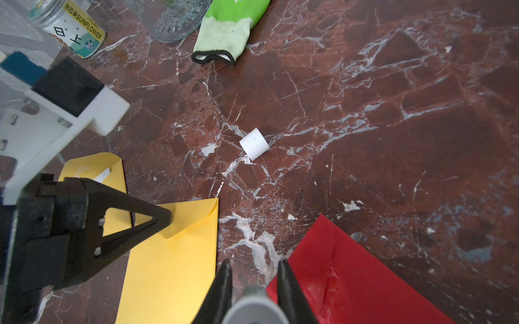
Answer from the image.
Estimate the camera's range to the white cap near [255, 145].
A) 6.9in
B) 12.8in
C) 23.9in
A)
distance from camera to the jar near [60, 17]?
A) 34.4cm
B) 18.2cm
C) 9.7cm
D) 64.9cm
A)
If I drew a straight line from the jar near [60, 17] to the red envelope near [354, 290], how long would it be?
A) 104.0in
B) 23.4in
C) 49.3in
B)
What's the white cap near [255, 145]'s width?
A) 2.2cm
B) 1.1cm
A)
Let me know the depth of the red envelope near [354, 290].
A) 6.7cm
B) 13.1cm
B)
